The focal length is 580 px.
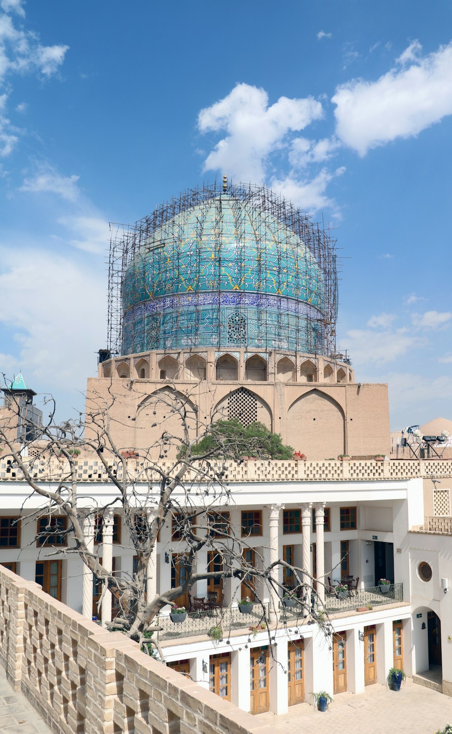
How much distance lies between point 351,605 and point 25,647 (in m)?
15.0

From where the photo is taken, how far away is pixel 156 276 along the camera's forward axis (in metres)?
38.3

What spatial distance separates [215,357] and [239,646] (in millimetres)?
19862

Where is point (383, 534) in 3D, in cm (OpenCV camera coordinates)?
(594, 631, 2192)

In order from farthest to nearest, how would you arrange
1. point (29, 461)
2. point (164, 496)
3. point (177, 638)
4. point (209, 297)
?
point (209, 297) → point (177, 638) → point (29, 461) → point (164, 496)

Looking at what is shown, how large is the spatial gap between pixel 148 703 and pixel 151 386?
2780 cm

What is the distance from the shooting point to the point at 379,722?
16.8 m

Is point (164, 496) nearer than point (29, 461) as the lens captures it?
Yes

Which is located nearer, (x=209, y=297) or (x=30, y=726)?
(x=30, y=726)

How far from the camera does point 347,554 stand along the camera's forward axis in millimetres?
22391

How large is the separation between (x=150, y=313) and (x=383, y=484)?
71.8ft

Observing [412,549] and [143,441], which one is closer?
[412,549]

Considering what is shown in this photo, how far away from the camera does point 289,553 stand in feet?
71.4

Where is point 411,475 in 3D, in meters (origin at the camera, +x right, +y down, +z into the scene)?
(6.85, 4.00, 21.42)

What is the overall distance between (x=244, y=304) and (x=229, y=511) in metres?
18.4

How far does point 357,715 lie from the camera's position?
17484mm

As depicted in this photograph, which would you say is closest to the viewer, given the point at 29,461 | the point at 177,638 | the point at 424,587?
the point at 29,461

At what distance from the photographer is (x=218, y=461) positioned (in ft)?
63.5

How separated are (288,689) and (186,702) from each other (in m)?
16.2

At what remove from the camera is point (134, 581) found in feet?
30.8

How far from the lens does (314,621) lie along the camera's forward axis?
18.5 metres

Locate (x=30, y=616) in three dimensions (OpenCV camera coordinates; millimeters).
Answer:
(-2413, 3075, 7176)

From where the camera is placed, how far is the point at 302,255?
1563 inches
